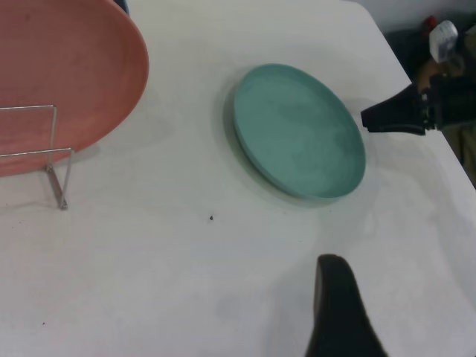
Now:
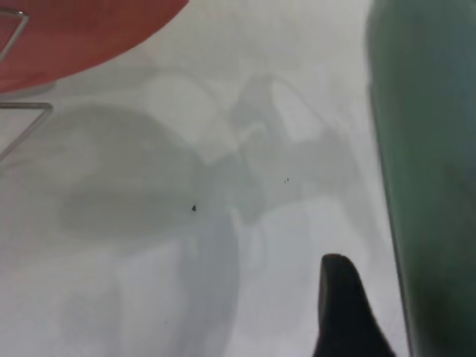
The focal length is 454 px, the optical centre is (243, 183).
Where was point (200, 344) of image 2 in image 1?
[229, 315]
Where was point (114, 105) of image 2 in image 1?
[146, 158]
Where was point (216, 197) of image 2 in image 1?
[232, 210]
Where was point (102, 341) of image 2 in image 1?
[152, 309]
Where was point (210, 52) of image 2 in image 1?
[216, 111]
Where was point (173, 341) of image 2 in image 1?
[207, 311]
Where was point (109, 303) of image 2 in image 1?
[155, 284]
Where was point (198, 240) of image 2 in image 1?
[220, 242]
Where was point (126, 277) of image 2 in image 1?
[166, 268]
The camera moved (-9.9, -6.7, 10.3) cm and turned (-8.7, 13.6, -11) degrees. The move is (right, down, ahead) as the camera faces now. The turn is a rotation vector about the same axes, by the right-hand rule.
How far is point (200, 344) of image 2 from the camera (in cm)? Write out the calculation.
Match in image 1: (229, 315)
Lens distortion: small
Corrected for the turn = (229, 315) rotated by (8.7, -13.6, 11) degrees = (102, 231)
Shift in y = 231 - 344 = -113 px
Pixels from centre = 231 - 183 = 48 px
Depth = (focal length * move down - pixels from centre * move ahead) / shift = (454 * (-6.7) - 48 * 10.3) / (-113) = (-3041.8 - 494.4) / (-113) = -3536.2 / (-113) = 31.3 cm
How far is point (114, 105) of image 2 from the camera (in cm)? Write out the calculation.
Match in image 1: (146, 158)
Lens distortion: small
Corrected for the turn = (146, 158) rotated by (8.7, -13.6, 11) degrees = (36, 51)
Shift in x = 36 - 114 = -78 px
Pixels from centre = 36 - 243 = -207 px
Depth = (focal length * move right - pixels from centre * move ahead) / shift = (454 * (-9.9) - (-207) * 10.3) / (-78) = (-4494.6 - (-2132.1)) / (-78) = -2362.5 / (-78) = 30.3 cm
